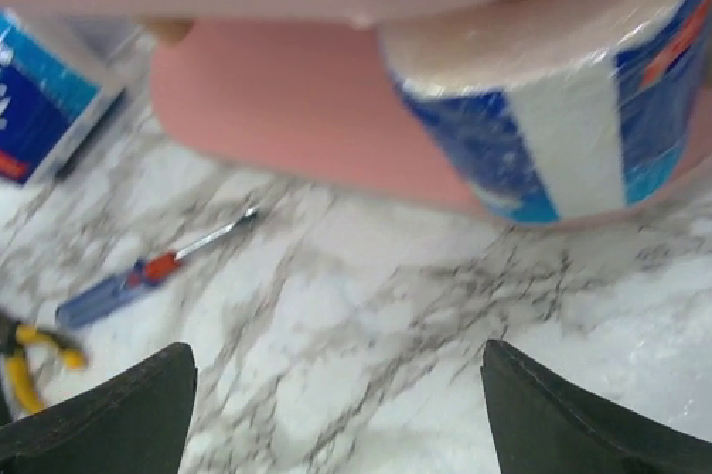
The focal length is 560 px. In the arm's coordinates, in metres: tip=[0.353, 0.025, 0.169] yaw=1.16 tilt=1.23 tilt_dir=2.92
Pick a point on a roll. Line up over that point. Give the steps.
Roll: pixel (555, 91)
Spot straight below the gripper: (489, 404)
Offset right in the image ≈ 0.063 m
Offset up in the image ≈ 0.071 m
Image right, in the arm's axes = (cos(yaw), sin(yaw)) = (cos(1.16), sin(1.16)) = (0.399, 0.917)
Image up, in the arm's axes = (-sin(yaw), cos(yaw)) = (-0.917, 0.399)
Move = offset right × image right + offset up × image up = 0.063 × (0.399, 0.917) + 0.071 × (-0.917, 0.399) = (-0.040, 0.086) m
Goal = tip + move = (0.353, 0.025) + (-0.040, 0.086) = (0.313, 0.111) m
Distance to move = √((-0.040)² + 0.086²) = 0.095 m
Lined up already (within 0.02 m)? 0.095 ≥ 0.02, so no
